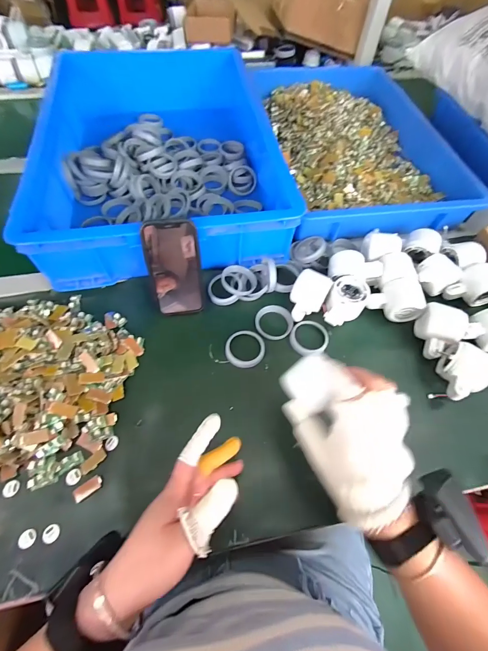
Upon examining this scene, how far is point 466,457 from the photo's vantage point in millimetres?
403

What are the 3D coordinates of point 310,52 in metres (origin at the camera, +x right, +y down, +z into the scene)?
(0.227, -0.929, 1.032)

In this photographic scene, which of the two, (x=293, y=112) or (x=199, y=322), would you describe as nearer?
(x=199, y=322)

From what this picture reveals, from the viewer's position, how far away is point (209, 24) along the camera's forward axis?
0.946 m

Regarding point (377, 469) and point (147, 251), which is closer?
point (377, 469)

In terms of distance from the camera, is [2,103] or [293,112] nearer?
[293,112]

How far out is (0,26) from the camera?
0.920 meters

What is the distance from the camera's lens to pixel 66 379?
0.407 m

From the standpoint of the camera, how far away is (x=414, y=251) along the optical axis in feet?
1.752

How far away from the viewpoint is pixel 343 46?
95.7cm

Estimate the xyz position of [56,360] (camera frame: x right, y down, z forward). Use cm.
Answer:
(-26.1, 4.9, 42.2)

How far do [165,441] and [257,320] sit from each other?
223mm

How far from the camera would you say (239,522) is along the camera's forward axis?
14.23 inches

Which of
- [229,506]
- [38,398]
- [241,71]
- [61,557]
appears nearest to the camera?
[229,506]

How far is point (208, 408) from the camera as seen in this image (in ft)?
1.371

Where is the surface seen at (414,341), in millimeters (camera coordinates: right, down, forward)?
(271, 25, 481)

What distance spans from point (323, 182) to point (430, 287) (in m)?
0.305

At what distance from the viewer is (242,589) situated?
0.361m

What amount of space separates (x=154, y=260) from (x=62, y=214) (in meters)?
0.265

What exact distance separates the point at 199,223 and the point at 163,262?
0.077 metres

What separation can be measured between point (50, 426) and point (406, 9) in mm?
2114

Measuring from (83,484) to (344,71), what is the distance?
1199 millimetres

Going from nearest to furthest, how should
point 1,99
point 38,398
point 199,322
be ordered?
point 38,398 < point 199,322 < point 1,99
